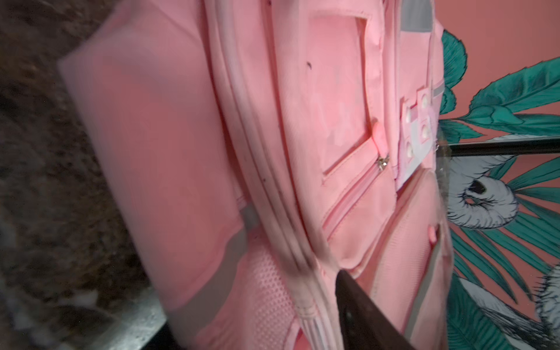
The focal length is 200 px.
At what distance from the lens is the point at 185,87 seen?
0.066 meters

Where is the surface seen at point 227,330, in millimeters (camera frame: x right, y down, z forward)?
(-18, 58, 75)

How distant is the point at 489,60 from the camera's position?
0.366 metres

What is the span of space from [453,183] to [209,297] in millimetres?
850

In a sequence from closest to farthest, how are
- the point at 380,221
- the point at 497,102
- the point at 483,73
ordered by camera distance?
1. the point at 380,221
2. the point at 483,73
3. the point at 497,102

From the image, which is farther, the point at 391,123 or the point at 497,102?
the point at 497,102

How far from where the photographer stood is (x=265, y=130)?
0.079 meters

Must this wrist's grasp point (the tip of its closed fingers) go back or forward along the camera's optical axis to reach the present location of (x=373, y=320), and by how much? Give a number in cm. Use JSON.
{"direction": "back", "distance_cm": 3.1}

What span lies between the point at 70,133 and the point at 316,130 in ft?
0.353

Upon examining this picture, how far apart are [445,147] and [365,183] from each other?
1.924 ft

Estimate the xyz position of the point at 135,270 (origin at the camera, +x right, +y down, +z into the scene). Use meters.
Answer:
(-0.065, 0.045, 0.093)

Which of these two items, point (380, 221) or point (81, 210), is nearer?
point (81, 210)

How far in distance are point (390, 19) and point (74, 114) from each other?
201 mm

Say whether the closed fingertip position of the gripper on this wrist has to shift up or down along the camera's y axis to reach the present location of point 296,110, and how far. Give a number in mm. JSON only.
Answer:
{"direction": "up", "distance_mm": 74}

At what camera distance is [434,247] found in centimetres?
24.2

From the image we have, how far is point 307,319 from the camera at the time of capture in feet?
0.346

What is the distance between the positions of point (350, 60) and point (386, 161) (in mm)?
83

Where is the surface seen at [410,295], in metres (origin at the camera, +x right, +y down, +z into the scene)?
(0.133, 0.116, 0.192)

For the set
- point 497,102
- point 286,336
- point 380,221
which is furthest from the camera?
point 497,102

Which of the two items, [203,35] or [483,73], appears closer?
[203,35]

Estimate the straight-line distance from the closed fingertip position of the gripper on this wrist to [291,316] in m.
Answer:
0.028

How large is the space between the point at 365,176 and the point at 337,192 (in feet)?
0.124

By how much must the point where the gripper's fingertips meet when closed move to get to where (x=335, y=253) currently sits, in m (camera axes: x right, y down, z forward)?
(0.037, -0.005, 0.021)

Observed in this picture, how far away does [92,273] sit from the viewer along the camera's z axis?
0.083 metres

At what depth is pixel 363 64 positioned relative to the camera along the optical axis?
13.5 cm

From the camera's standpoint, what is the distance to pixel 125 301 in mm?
90

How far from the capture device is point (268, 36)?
0.256 ft
